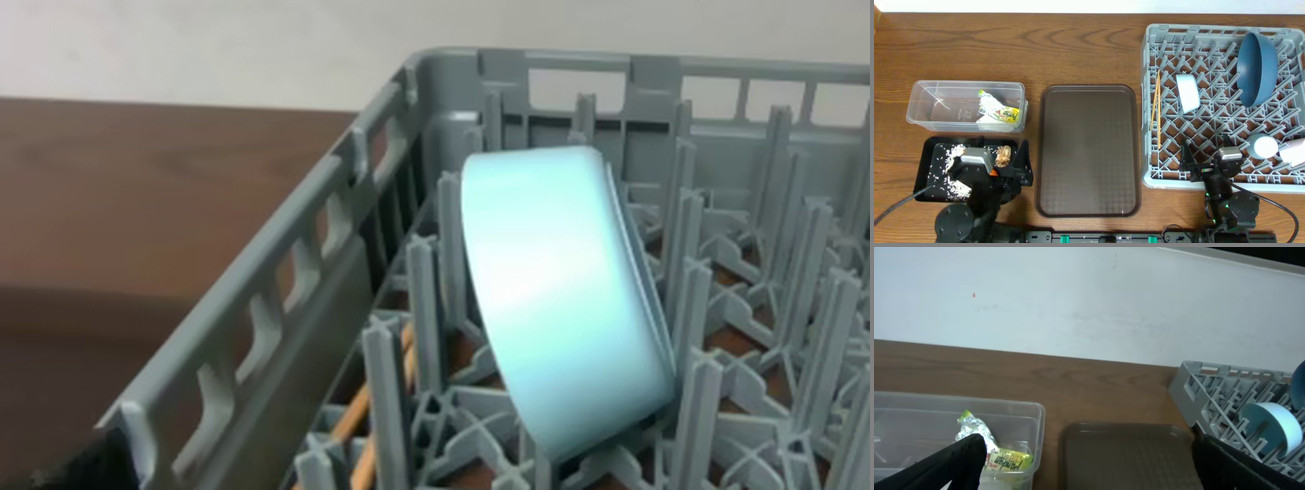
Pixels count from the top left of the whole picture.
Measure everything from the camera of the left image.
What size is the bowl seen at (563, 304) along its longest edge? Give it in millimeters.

103 millimeters.

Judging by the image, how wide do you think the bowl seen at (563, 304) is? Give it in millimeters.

56 millimeters.

